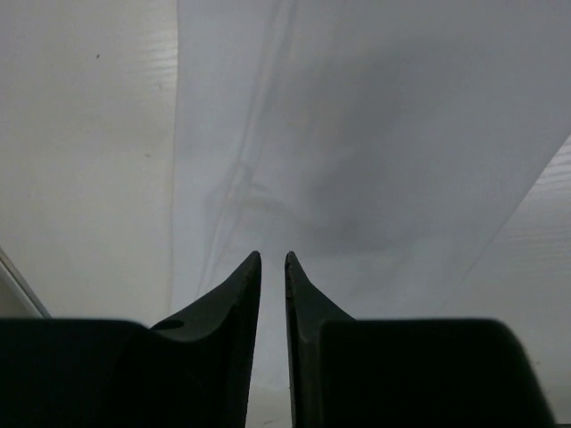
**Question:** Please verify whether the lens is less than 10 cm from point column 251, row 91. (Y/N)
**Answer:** N

